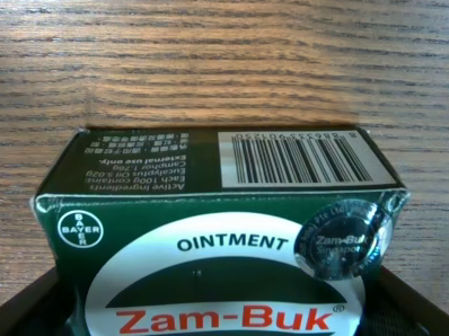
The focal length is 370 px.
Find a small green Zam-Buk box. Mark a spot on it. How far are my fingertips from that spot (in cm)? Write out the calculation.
Where the fingertips would meet: pixel (220, 264), depth: about 9.5 cm
Small green Zam-Buk box: pixel (218, 227), depth: about 6.2 cm
Forward = object depth - fingertip depth = 6.2 - 9.5 = -3.3 cm
Right of the fingertips: about 0.0 cm
Down from the fingertips: about -1.8 cm
Total distance = sqrt(forward^2 + right^2 + down^2) = sqrt((-3.3)^2 + 0.0^2 + (-1.8)^2) = 3.8 cm
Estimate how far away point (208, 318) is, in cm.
7.0
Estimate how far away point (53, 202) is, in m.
0.06
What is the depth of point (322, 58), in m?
0.08
